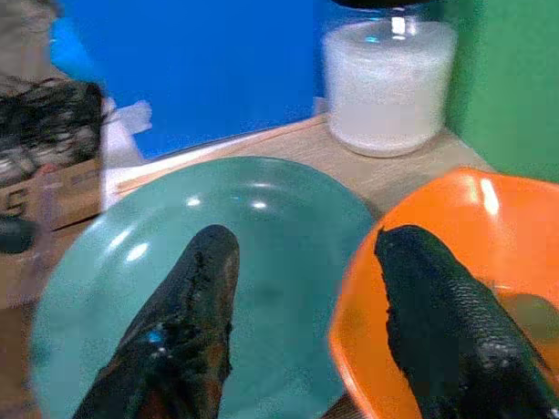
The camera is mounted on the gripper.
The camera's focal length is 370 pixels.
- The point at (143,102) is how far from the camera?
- 346 mm from the camera.
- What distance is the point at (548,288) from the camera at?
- The camera is 207 mm from the point at (548,288).
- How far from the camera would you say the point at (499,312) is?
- Somewhere near 66 mm.
